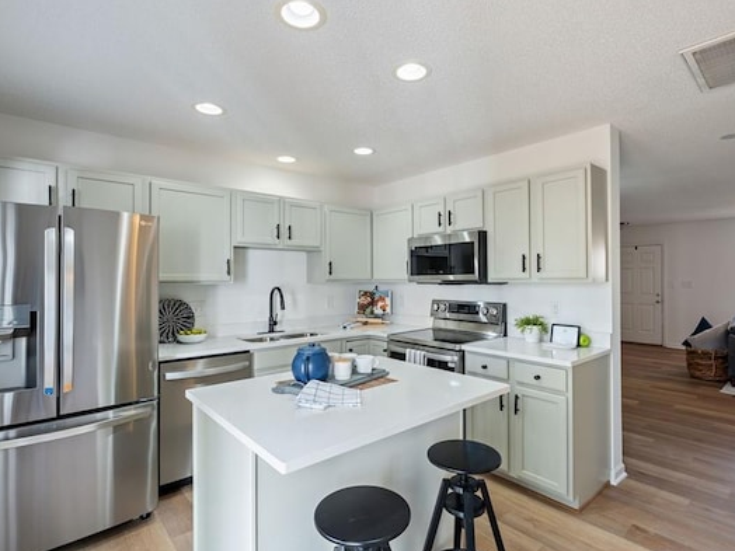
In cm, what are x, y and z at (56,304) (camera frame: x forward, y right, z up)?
(210, -158, -15)

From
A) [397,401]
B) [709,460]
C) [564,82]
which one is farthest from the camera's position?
[709,460]

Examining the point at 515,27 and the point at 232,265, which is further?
the point at 232,265

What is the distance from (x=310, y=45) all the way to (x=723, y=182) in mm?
5045

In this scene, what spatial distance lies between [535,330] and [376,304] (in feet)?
6.07

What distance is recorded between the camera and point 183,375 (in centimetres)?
275

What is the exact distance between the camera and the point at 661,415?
406 centimetres

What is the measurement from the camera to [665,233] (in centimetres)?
772

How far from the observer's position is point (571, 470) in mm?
2422

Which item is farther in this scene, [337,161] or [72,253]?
[337,161]

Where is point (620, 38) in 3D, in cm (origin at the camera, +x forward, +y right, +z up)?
(175, 113, 106)

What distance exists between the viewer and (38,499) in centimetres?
208

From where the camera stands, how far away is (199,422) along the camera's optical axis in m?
1.78

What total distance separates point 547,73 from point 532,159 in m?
1.21

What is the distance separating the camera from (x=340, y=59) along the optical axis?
1.96 metres

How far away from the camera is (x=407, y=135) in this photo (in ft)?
9.83

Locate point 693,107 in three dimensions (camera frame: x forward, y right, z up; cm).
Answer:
(247, 206, 106)

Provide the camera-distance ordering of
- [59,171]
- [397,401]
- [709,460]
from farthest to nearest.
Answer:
[709,460] > [59,171] > [397,401]

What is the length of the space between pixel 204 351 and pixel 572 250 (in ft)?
8.74

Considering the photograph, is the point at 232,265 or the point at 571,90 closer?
the point at 571,90

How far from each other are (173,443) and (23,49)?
235 cm

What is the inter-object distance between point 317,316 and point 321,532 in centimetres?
306

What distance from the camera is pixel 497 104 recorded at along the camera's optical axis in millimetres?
2443
